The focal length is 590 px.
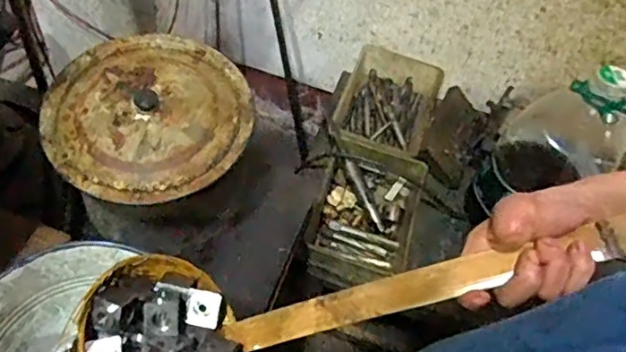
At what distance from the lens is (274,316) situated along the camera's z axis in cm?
49.1

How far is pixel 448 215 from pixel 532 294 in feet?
2.430

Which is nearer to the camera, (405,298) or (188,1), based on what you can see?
(405,298)

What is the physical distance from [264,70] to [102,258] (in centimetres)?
113.0

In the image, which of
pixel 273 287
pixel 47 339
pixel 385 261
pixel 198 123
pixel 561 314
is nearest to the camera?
pixel 561 314

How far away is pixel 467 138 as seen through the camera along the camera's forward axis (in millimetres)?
1249

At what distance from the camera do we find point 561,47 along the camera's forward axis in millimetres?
1329

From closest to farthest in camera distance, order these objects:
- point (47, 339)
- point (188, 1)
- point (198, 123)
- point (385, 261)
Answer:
1. point (47, 339)
2. point (198, 123)
3. point (385, 261)
4. point (188, 1)

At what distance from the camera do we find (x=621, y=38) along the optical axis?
50.10 inches

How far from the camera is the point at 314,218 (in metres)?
1.082

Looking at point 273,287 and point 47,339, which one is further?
point 273,287

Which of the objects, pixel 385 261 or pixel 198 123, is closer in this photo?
pixel 198 123

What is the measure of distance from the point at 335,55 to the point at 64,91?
90.0 centimetres

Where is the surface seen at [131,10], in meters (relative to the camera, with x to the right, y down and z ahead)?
(-0.381, -0.347, 1.195)

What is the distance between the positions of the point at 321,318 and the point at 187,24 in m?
1.056

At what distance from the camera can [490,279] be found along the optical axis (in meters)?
0.456

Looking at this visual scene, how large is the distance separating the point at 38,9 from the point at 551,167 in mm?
1105

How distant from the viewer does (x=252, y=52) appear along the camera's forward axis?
158.9 centimetres

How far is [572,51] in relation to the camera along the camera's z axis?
4.364ft

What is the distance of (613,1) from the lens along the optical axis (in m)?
1.215

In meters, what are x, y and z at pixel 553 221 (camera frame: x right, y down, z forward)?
(0.168, 0.033, 0.450)

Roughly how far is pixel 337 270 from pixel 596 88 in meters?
0.484

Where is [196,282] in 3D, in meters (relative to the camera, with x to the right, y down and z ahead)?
(-0.103, 0.094, 0.508)
